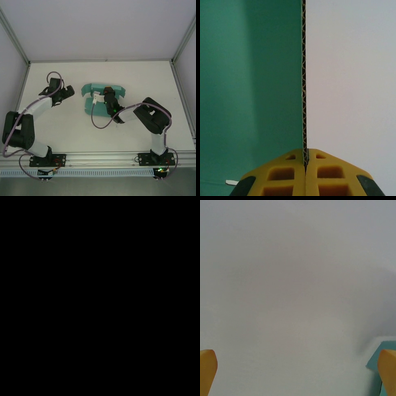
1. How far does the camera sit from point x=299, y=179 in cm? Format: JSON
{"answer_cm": 6}
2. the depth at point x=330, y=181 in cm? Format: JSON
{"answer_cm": 6}
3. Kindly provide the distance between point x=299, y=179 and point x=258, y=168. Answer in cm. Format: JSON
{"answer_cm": 2}
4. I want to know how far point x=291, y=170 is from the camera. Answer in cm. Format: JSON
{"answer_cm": 7}
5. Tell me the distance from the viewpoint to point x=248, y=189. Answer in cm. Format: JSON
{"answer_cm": 6}
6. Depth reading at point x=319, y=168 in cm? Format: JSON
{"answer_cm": 7}
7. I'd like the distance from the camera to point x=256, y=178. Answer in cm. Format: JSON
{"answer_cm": 6}
